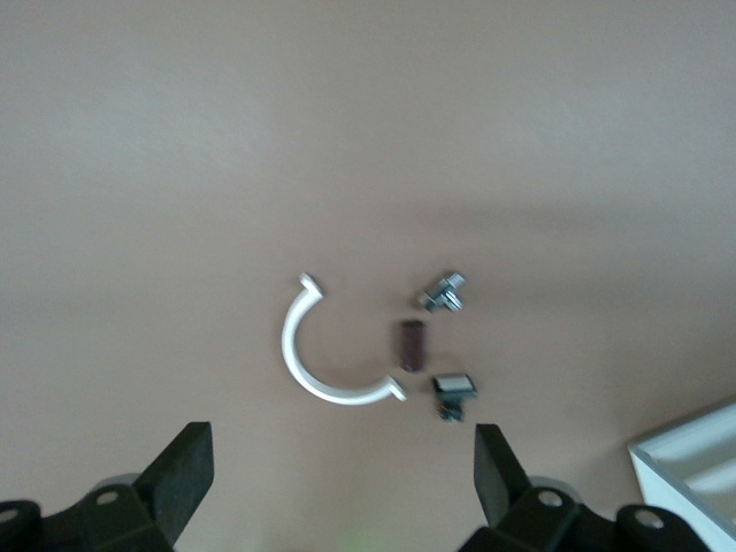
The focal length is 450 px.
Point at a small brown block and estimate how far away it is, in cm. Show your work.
Location: (411, 340)
Edge pixels: (412, 320), (412, 372)
Size in pixels = 372 - 320 = 52 px
True size: about 6.6 cm
Depth = focal length * true size / size in pixels = 450 * 6.6 / 52 = 57.1 cm
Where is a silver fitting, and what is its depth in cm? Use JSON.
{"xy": [443, 293], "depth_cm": 54.4}
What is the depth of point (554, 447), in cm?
63.7
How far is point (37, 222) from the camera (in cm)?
49.8
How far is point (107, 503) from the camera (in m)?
0.104
